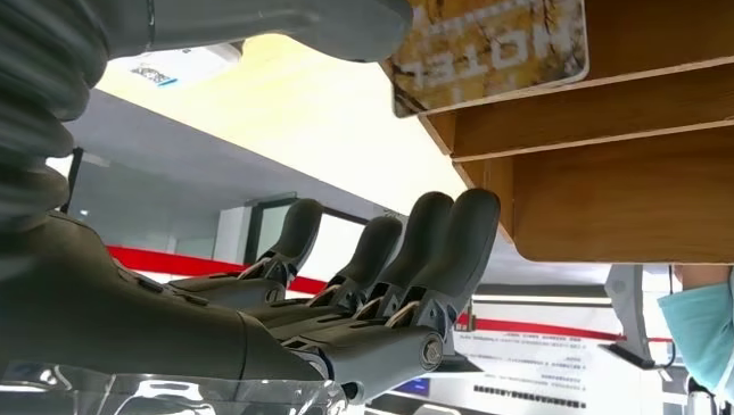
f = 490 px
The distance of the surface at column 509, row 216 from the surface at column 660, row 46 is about 4 inches.
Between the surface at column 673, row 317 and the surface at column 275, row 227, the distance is 133 inches.
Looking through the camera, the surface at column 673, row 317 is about 31 inches away.
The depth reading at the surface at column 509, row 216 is 8 inches.
